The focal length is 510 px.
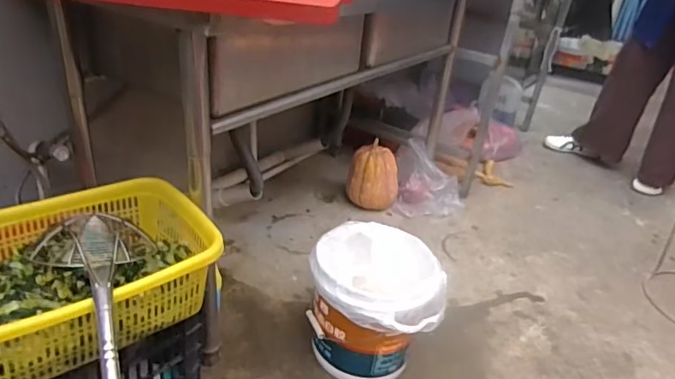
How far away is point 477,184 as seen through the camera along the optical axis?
1980 millimetres

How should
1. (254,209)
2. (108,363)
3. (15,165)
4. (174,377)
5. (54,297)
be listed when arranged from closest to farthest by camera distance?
(108,363) < (54,297) < (174,377) < (15,165) < (254,209)

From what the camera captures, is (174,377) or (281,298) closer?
(174,377)

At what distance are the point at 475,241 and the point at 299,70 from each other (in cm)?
87.9

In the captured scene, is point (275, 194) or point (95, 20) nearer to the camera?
point (95, 20)

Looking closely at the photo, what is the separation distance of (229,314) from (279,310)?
0.124 meters

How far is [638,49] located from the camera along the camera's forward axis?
78.27 inches

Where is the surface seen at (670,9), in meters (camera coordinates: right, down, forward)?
(1.167, -0.634, 1.847)

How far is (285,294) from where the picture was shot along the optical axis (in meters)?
1.323

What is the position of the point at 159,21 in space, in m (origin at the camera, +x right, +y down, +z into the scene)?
(-0.278, -0.262, 0.770)

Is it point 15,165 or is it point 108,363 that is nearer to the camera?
point 108,363

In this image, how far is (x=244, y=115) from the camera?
94.0 centimetres

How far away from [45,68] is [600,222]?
5.808 feet

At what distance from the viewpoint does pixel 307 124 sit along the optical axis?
2025 millimetres

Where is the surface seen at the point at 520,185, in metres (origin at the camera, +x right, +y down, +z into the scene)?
(0.703, -0.018, 2.016)

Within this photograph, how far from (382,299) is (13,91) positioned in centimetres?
91.0

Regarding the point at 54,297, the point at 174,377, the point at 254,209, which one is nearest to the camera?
the point at 54,297

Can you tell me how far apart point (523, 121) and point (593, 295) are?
1192mm

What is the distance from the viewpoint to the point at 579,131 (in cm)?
236.4

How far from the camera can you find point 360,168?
5.512ft

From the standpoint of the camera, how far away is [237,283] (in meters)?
1.346

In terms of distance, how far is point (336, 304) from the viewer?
1.010 metres

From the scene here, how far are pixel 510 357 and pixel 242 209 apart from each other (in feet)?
2.931
